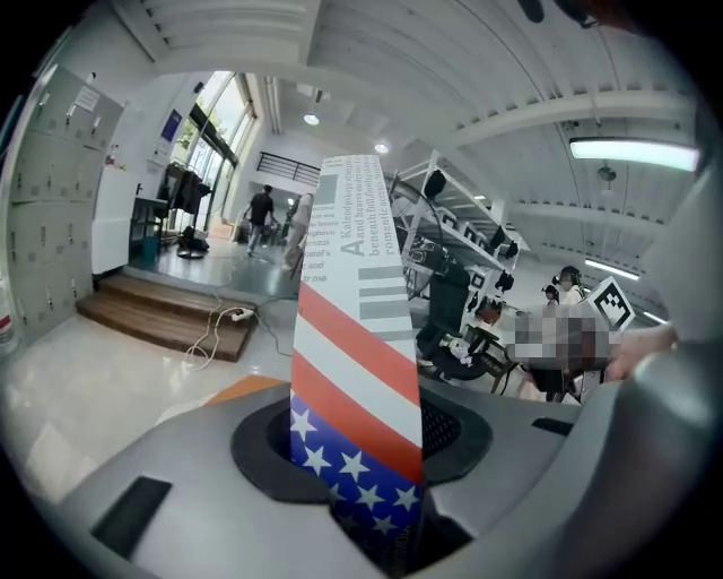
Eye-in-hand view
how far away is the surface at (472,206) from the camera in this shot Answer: around 1503 mm
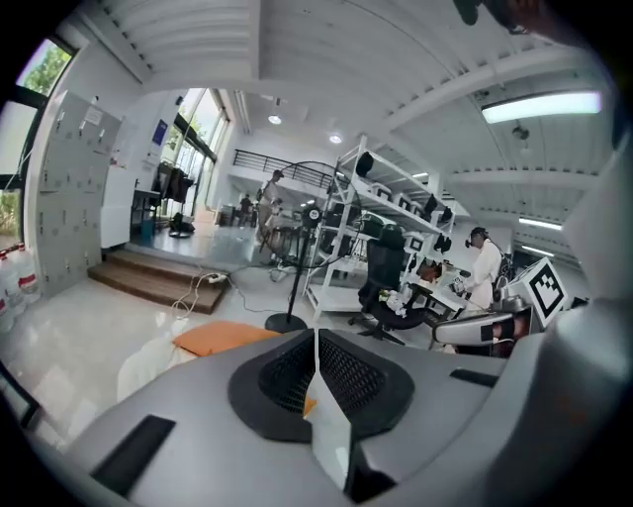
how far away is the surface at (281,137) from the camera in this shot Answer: around 6334 mm
